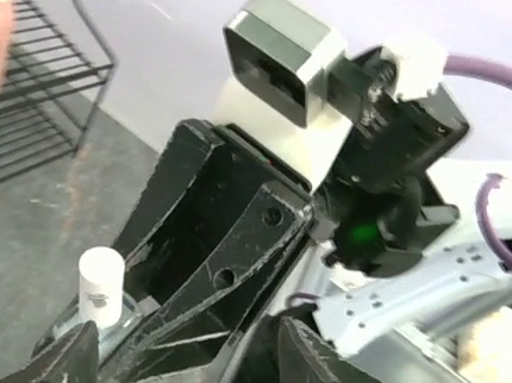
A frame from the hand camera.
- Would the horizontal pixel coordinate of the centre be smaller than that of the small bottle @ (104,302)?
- No
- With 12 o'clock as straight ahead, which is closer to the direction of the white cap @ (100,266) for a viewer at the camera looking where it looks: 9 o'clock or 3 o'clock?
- 9 o'clock
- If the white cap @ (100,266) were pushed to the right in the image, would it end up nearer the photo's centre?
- Yes
